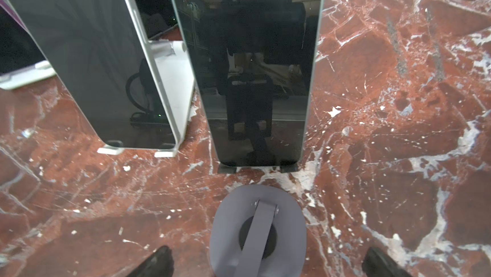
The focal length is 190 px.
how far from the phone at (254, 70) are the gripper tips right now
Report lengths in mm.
The phone at (254, 70) lies roughly 93 millimeters from the fingertips.
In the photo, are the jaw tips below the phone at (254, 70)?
Yes.
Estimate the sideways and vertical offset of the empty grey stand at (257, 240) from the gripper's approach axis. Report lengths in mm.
Aligning the claw with the empty grey stand at (257, 240) in the end effector's frame takes 5 millimeters left and 29 millimeters down.
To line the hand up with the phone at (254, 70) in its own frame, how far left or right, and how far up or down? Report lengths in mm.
The sideways and vertical offset from the gripper's axis to the phone at (254, 70) is 5 millimeters left and 73 millimeters up.
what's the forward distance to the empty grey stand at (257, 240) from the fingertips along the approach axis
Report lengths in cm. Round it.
The axial distance from the jaws to the empty grey stand at (257, 240) is 3 centimeters.
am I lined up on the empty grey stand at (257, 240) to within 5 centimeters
Yes
